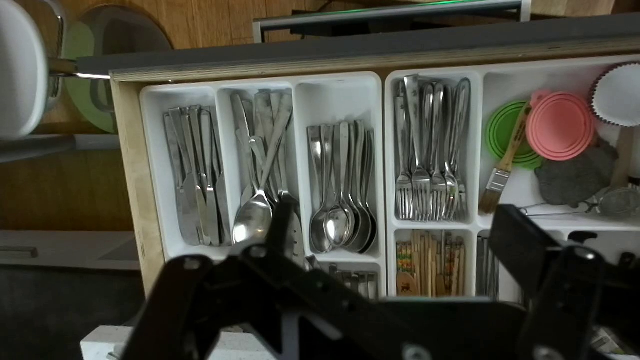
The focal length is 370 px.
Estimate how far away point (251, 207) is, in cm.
58.6
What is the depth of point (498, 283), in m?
0.578
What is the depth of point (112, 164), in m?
1.476
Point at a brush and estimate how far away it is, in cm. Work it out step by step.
Position in the image: (501, 174)
Endpoints: (484, 213), (530, 105)
Size in pixels = sqrt((530 - 484)^2 + (213 - 105)^2) = 117 px
Physical size ≈ 16.2 cm
Distance = focal length * physical size / size in pixels = 370 * 16.2 / 117 = 51.2 cm
